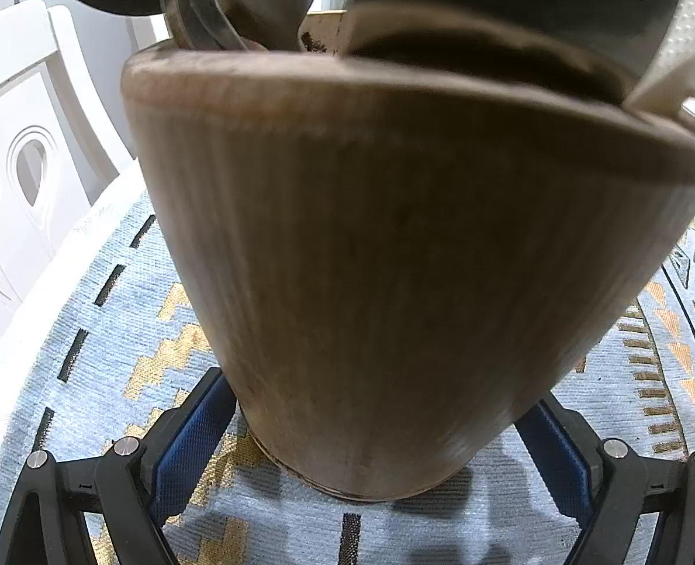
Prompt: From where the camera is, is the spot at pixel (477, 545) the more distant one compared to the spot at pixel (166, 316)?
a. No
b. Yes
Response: a. No

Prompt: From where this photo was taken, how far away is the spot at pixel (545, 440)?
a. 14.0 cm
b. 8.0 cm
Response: b. 8.0 cm

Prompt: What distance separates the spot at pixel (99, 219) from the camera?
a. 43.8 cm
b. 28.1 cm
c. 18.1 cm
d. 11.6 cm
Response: c. 18.1 cm

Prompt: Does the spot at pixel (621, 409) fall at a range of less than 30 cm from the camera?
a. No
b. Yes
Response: b. Yes

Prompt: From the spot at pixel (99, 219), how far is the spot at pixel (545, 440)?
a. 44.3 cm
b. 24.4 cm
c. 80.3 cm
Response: b. 24.4 cm

